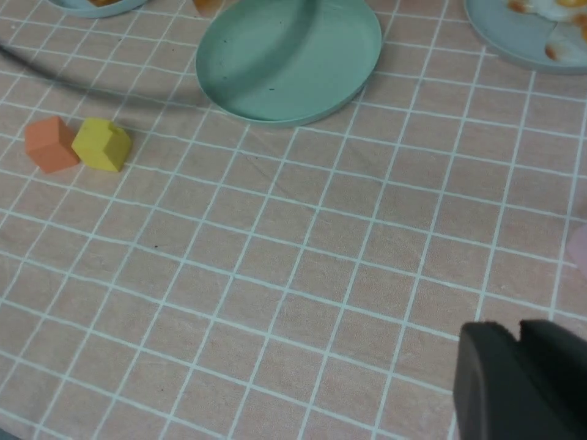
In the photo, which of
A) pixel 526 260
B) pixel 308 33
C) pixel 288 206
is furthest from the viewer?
pixel 308 33

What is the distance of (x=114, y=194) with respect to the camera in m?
0.52

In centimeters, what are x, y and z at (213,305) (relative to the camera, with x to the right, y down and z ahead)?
(-6.5, 7.0, 44.7)

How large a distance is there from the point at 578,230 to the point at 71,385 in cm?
39.6

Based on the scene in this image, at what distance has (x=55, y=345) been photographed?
453 millimetres

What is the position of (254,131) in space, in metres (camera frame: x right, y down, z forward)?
(-0.038, -0.085, 0.533)

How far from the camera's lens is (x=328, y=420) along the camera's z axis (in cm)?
38.8

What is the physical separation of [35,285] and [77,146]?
0.13 metres

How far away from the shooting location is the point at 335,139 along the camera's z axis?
510 mm

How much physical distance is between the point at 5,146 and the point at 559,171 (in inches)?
20.97

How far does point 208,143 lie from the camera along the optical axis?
53.5cm

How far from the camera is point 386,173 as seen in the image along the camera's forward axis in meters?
0.48

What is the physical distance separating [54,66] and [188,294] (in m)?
0.35

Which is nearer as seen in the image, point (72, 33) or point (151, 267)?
point (151, 267)

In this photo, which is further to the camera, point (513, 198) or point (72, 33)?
point (72, 33)

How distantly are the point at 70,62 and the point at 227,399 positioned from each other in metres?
0.43

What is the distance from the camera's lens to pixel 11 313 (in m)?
0.48

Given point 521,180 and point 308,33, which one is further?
point 308,33

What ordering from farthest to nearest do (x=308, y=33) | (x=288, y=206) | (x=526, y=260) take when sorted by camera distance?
(x=308, y=33)
(x=288, y=206)
(x=526, y=260)

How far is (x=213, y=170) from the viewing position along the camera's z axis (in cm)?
51.7

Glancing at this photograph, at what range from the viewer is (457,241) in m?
0.44

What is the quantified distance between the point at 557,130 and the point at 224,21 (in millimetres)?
349

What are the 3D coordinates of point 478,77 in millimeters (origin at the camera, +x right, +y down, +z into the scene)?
(171, -132, 519)
